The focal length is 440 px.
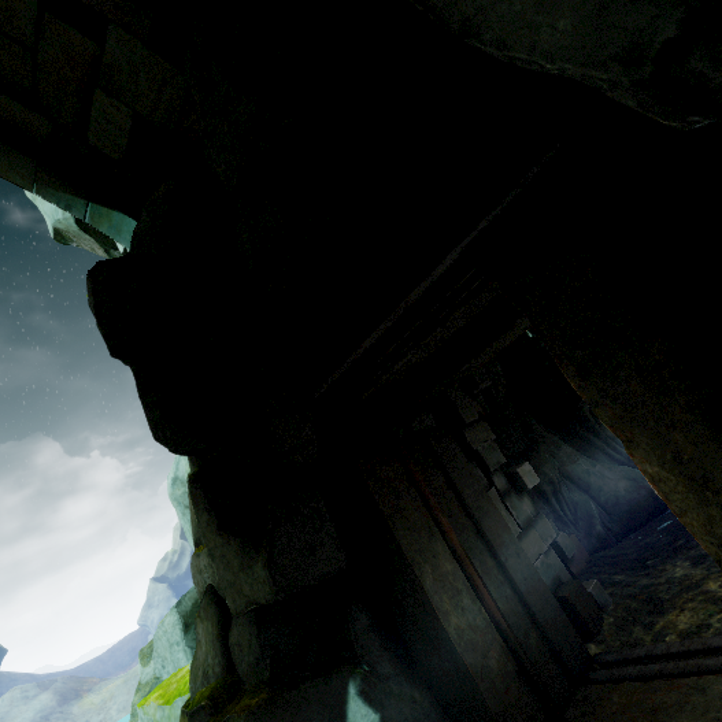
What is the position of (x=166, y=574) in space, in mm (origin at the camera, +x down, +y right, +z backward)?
(34289, -31454, -69804)

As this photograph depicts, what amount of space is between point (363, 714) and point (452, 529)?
179cm

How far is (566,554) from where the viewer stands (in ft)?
21.9

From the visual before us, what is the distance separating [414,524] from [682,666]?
2.61 meters

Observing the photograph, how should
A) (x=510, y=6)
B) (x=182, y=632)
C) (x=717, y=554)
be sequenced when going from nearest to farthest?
(x=510, y=6)
(x=717, y=554)
(x=182, y=632)

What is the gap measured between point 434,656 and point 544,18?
4.45m

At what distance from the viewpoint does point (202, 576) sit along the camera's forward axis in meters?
5.91

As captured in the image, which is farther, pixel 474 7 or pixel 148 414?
pixel 148 414

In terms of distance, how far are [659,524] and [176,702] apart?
9908 mm

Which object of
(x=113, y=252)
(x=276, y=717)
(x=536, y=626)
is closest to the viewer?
(x=276, y=717)

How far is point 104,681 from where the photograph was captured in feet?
151

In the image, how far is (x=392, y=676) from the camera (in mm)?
4115

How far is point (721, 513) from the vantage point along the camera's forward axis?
2.40 meters

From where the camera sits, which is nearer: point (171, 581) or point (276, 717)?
point (276, 717)

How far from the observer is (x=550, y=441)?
9425mm

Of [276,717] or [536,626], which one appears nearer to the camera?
[276,717]

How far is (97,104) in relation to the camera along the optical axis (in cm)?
499

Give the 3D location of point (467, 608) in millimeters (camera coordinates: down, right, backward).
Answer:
(2224, 947, -4023)

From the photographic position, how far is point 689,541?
660cm

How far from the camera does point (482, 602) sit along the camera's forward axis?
162 inches

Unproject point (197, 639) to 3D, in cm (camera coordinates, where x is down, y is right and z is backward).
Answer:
(376, -222, -591)

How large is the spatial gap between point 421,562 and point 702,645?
105 inches

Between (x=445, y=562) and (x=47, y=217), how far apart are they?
8869mm
